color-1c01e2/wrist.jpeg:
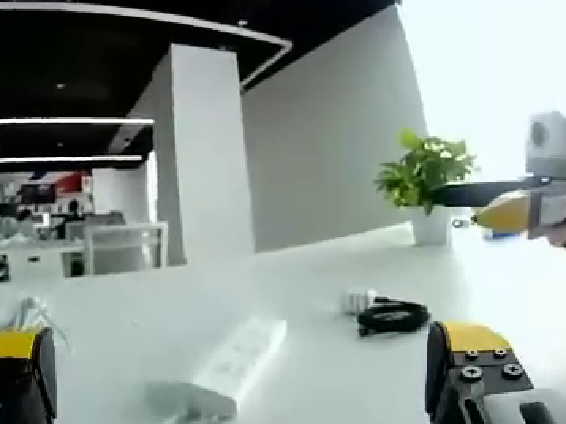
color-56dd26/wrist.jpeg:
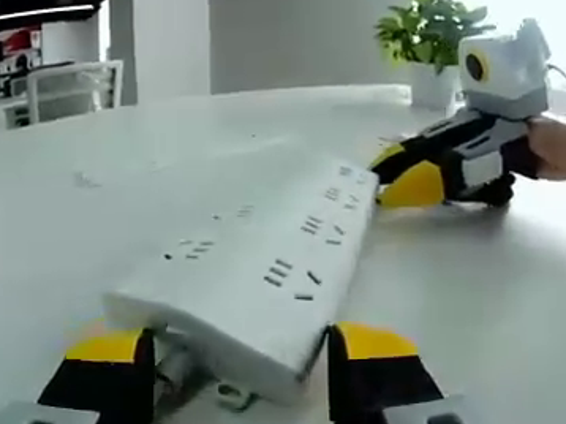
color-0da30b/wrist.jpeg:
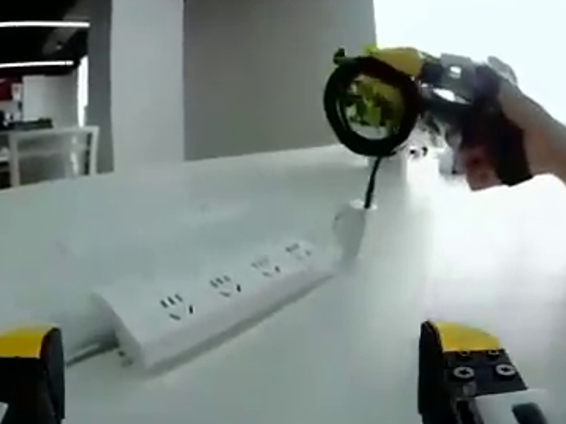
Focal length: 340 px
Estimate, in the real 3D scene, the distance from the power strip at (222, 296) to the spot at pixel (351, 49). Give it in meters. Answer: 2.45
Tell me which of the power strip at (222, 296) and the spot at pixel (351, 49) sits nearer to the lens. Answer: power strip at (222, 296)
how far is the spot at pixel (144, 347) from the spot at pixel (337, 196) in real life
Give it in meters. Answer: 0.47
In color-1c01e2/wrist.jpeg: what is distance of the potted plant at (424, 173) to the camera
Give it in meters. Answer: 0.94
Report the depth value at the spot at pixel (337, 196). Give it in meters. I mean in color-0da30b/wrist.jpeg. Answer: 0.59
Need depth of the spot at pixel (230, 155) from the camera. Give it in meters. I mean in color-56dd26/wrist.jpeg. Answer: 0.36
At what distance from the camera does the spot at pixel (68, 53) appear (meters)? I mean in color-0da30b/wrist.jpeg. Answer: 3.91
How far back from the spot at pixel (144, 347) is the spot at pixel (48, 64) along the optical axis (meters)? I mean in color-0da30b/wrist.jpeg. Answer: 3.58
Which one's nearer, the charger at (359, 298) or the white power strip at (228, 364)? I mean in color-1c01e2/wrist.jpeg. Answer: white power strip
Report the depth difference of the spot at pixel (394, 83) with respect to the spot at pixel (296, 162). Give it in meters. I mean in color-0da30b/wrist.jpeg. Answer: -0.72
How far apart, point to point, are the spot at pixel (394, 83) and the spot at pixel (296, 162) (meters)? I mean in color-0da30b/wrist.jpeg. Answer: 0.72
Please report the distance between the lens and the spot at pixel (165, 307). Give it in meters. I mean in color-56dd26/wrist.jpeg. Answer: 0.10
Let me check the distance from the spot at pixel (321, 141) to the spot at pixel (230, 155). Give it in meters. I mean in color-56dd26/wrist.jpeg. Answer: 0.13
